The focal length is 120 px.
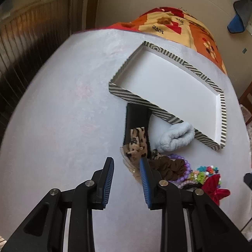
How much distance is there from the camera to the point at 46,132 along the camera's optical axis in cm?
19.4

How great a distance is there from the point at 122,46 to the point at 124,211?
0.437m

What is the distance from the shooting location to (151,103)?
0.227 metres

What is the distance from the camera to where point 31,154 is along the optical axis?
170 millimetres

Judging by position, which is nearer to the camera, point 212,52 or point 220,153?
point 220,153

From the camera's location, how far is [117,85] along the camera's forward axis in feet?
0.752

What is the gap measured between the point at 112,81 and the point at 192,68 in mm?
278

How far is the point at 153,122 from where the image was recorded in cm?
25.0

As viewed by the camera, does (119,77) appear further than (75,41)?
No

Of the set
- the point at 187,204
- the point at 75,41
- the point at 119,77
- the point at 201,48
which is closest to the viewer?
the point at 187,204

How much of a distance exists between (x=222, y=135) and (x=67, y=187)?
389 millimetres

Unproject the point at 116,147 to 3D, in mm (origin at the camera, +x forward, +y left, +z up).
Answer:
(212, 18, -39)

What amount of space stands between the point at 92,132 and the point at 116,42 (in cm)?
31.2

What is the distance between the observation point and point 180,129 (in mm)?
203

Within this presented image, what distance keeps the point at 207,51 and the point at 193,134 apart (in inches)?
18.85

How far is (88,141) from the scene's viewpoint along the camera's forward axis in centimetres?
20.7

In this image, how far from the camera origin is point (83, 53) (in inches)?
11.99

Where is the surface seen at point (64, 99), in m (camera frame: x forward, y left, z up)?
(0.232, 0.134, 0.059)

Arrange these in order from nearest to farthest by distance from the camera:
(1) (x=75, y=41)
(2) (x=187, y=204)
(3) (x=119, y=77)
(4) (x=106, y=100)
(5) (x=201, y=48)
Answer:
(2) (x=187, y=204) → (4) (x=106, y=100) → (3) (x=119, y=77) → (1) (x=75, y=41) → (5) (x=201, y=48)

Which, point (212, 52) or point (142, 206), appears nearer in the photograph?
point (142, 206)

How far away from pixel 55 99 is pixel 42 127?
0.070m

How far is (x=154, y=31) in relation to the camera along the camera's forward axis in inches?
13.84

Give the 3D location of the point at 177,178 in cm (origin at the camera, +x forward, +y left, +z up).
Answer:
(18.8, -9.4, -9.4)
